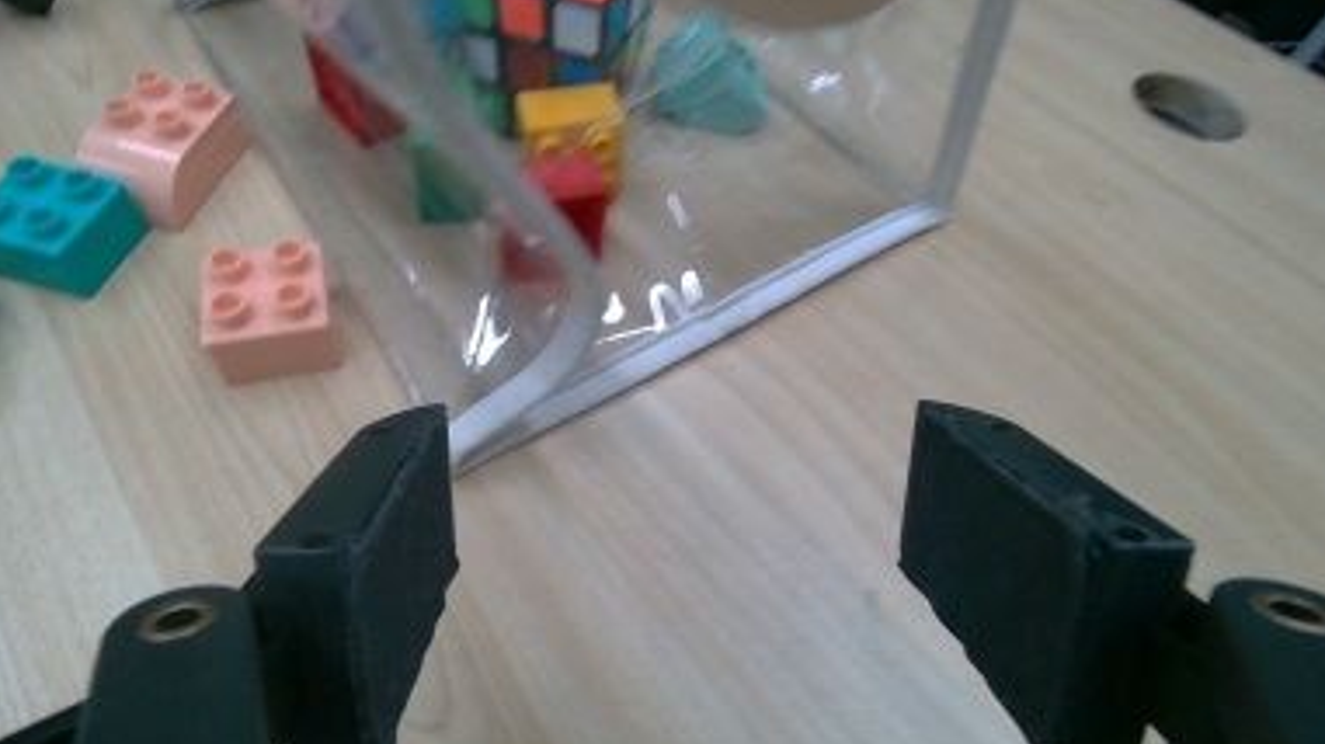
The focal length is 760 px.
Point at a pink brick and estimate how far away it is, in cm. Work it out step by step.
Position in the image: (269, 338)
Opposite edges: (257, 251), (276, 374)
Size in pixels = √((276 − 257)² + (374 − 251)²) = 124 px
True size ≈ 3.5 cm
Distance = focal length × true size ÷ size in pixels = 760 × 3.5 ÷ 124 = 21.5 cm
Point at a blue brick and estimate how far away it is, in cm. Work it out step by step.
Position in the image: (53, 227)
Opposite edges: (36, 284), (68, 167)
Size in pixels = √((68 − 36)² + (284 − 167)²) = 121 px
True size ≈ 3.5 cm
Distance = focal length × true size ÷ size in pixels = 760 × 3.5 ÷ 121 = 22.0 cm
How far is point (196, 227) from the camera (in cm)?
23.7
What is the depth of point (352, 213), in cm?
24.7
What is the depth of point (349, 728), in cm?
6.8
